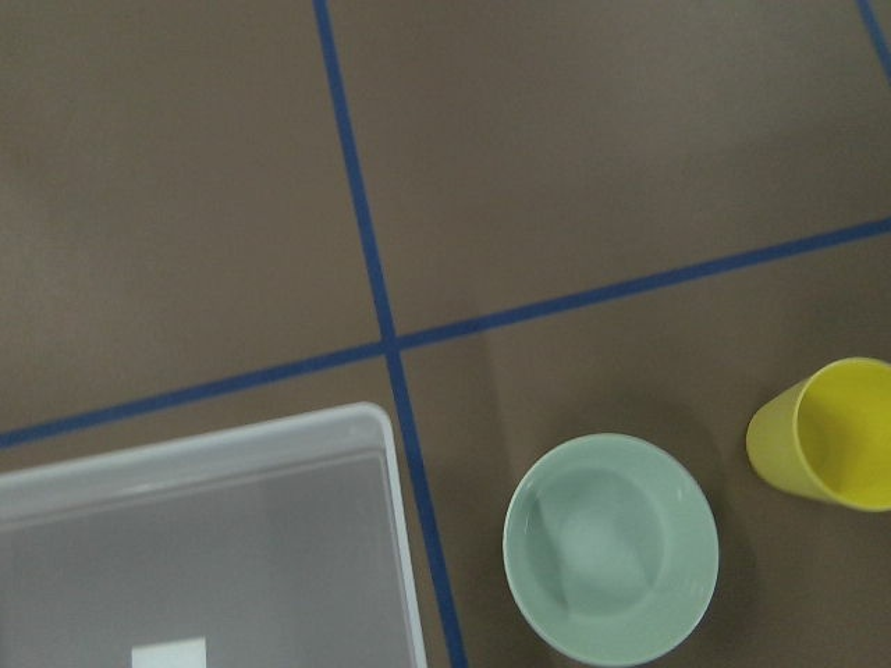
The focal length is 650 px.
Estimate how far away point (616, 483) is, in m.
0.407
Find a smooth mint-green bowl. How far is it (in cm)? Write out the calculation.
Location: (610, 536)
Edge pixels: (504, 550), (717, 550)
Span in pixels = 717 − 504 = 213 px
Actual span ≈ 12.1 cm
Depth = focal length × actual span ÷ span in pixels = 650 × 12.1 ÷ 213 = 36.9 cm
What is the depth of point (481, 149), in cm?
49.3
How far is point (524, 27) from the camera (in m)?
0.514
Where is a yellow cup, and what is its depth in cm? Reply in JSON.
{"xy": [817, 441], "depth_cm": 40.6}
